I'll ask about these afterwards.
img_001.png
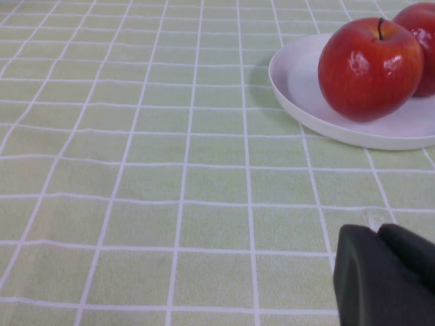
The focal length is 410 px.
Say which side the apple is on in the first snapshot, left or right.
right
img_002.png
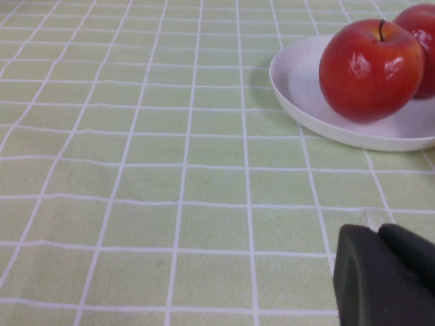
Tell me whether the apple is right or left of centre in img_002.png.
right
